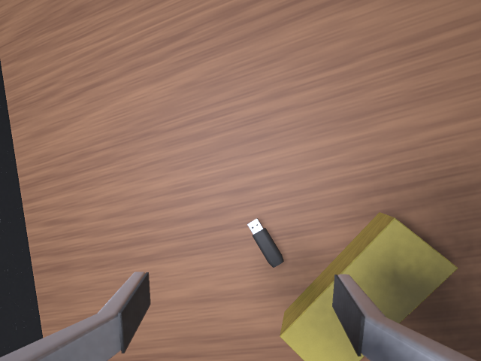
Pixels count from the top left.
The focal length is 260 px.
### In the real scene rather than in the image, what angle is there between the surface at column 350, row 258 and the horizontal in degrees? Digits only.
89

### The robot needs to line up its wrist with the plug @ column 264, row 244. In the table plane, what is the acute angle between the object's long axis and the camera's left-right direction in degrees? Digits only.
58

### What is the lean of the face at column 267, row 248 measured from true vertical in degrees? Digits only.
89

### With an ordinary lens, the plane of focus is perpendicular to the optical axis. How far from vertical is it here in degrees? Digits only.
75

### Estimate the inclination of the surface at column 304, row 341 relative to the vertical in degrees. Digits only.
90

